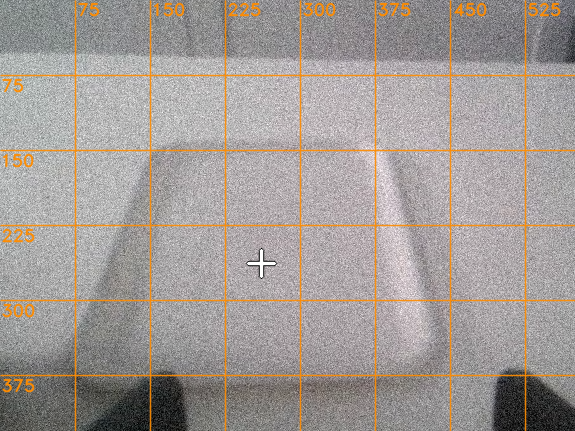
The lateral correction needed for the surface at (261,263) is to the left.
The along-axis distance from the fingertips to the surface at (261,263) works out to 27 cm.
